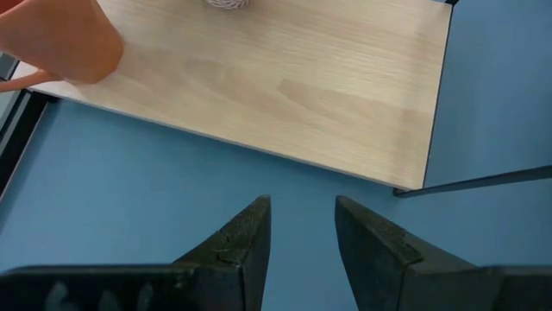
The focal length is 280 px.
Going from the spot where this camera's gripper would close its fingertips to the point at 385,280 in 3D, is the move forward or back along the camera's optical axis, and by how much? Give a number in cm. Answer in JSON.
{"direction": "back", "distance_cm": 4.3}

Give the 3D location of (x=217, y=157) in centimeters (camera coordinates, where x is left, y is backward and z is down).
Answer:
(6.5, -30.0, -0.1)

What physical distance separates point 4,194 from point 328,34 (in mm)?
380

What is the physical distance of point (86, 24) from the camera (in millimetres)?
221

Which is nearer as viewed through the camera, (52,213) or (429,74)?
(429,74)

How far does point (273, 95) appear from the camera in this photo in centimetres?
26.3

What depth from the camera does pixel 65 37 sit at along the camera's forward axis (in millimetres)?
211

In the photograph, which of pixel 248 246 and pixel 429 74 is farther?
pixel 429 74

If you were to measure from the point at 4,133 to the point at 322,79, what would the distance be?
1.111 feet

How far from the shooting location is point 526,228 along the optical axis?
0.910 feet

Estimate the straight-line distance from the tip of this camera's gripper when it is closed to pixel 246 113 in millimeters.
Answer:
167

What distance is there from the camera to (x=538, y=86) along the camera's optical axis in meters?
0.308

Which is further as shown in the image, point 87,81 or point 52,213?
point 52,213

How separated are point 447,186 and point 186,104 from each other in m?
0.231

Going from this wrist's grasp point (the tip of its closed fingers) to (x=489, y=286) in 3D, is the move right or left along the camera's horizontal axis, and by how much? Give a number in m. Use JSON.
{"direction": "right", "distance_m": 0.019}

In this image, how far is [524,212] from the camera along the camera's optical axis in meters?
0.281

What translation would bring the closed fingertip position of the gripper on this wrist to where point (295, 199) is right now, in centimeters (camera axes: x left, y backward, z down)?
(-0.7, -17.9, 2.3)

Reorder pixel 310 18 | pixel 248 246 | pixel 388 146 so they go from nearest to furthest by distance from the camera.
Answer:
pixel 248 246
pixel 388 146
pixel 310 18

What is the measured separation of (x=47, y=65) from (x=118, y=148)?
103mm

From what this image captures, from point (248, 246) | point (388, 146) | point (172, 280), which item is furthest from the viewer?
point (388, 146)

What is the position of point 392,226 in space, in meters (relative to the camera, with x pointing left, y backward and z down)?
(-0.032, -0.077, 0.019)

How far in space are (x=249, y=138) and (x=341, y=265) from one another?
6.04 inches

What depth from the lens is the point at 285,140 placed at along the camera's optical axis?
0.254 metres

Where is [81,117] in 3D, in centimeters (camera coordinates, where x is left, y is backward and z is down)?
(22.3, -31.3, -4.7)

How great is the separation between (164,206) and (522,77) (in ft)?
1.373

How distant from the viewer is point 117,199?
0.293 m

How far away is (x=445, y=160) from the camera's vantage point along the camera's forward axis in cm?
29.4
